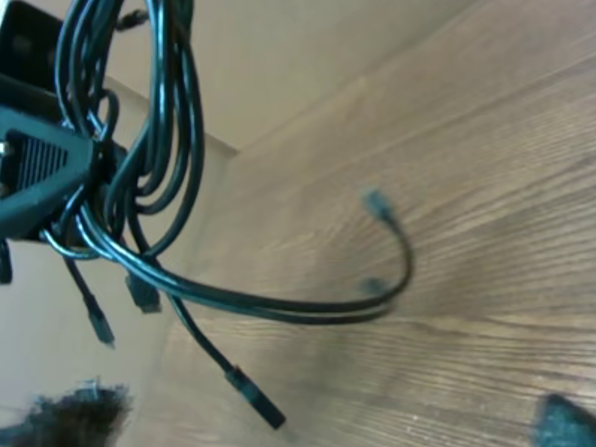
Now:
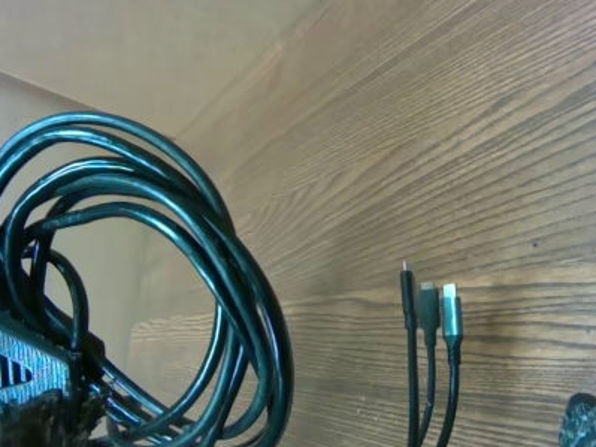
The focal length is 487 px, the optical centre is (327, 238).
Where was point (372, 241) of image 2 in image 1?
[441, 272]
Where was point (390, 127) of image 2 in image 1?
[470, 170]
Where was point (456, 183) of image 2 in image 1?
[533, 228]
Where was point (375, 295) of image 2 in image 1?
[439, 322]
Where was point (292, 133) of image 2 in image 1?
[366, 163]
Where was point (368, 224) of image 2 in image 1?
[438, 256]
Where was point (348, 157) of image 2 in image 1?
[424, 192]
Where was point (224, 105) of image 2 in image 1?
[298, 128]
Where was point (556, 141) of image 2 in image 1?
out of view
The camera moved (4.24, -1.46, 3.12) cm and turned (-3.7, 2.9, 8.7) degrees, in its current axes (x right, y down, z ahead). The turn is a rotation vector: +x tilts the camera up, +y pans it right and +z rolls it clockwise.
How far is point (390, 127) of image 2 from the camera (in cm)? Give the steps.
Same point in image 1: (470, 170)
Lens distortion: small
Without the rotation = (470, 170) rotated by (3.7, -2.9, -8.7) degrees = (431, 120)
Disparity in x = 431 - 390 = 41 px
Pixels from centre = 431 - 327 = 104 px
Depth = (focal length * move right - pixels from centre * move ahead) / disparity = (487 * 4.24 - 104 * 3.12) / 41 = (2064.88 - 324.48) / 41 = 1740.4 / 41 = 42.4 cm
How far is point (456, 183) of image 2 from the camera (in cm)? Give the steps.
Same point in image 1: (533, 228)
Lens distortion: small
Without the rotation = (533, 228) rotated by (3.7, -2.9, -8.7) degrees = (499, 168)
Disparity in x = 499 - 456 = 43 px
Pixels from centre = 499 - 327 = 172 px
Depth = (focal length * move right - pixels from centre * move ahead) / disparity = (487 * 4.24 - 172 * 3.12) / 43 = (2064.88 - 536.64) / 43 = 1528.24 / 43 = 35.5 cm
